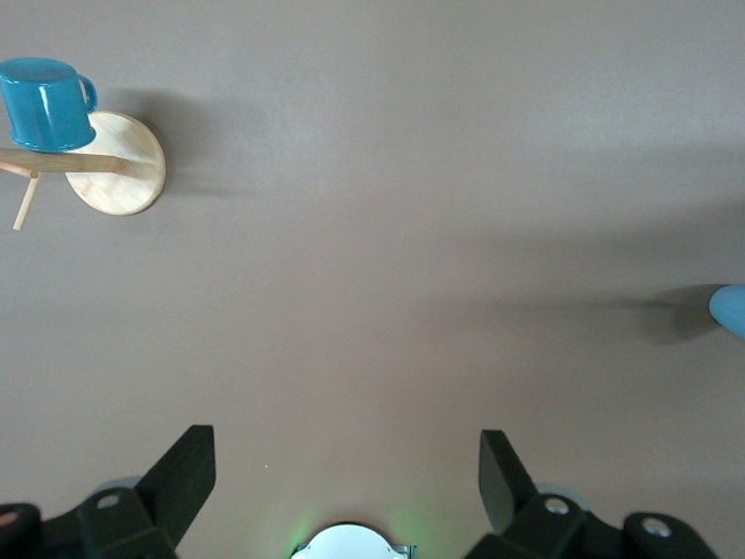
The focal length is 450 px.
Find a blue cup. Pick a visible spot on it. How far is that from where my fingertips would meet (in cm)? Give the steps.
Where the fingertips would meet: pixel (347, 455), depth ≈ 16.4 cm
Blue cup: pixel (50, 99), depth ≈ 42.9 cm
Forward = object depth - fingertip depth = 42.9 - 16.4 = 26.5 cm
Right of the fingertips ≈ -30.2 cm
Down from the fingertips ≈ -24.0 cm
Straight-line distance = √(forward² + right² + down²) = √(26.5² + (-30.2)² + (-24.0)²) = 46.8 cm
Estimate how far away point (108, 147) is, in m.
0.572
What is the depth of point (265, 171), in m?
0.590
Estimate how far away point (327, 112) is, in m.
0.572
